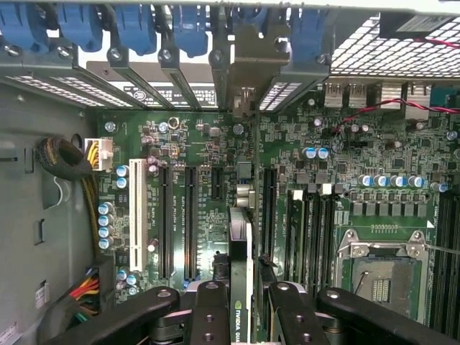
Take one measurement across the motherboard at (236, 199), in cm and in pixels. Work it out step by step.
Real size ≈ 28.3 cm
Opposite edges: (100, 190), (452, 214)
Apparent size = √((452 - 100)² + (214 - 190)²) = 353 px
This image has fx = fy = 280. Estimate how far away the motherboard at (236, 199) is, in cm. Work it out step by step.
Depth = focal length × real size / apparent size = 280 × 28.3 / 353 = 22.4 cm
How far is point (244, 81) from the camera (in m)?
0.13
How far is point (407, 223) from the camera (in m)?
0.23
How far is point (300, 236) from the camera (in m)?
0.23
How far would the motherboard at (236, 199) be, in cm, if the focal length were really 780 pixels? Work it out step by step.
Depth = focal length × real size / apparent size = 780 × 28.3 / 353 = 62.5 cm
